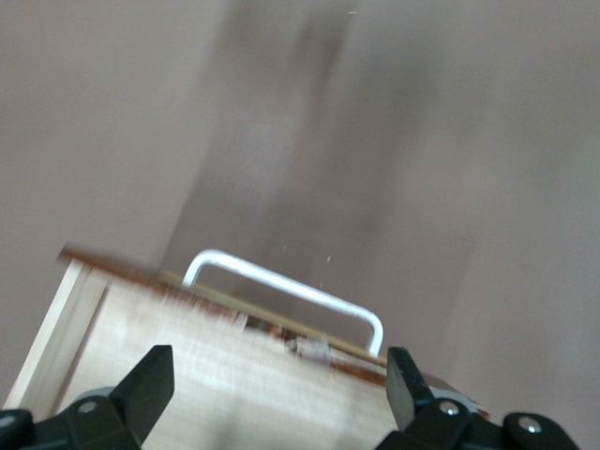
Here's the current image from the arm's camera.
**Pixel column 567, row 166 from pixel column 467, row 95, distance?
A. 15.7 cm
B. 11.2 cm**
A. 15.7 cm

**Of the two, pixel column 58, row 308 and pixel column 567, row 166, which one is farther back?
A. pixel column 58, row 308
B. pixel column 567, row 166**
B. pixel column 567, row 166

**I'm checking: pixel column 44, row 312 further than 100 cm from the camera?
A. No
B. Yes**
A. No

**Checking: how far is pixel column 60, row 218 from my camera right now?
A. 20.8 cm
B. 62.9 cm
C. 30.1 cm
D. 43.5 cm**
D. 43.5 cm

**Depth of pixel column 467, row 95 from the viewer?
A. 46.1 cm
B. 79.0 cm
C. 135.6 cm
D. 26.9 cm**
A. 46.1 cm

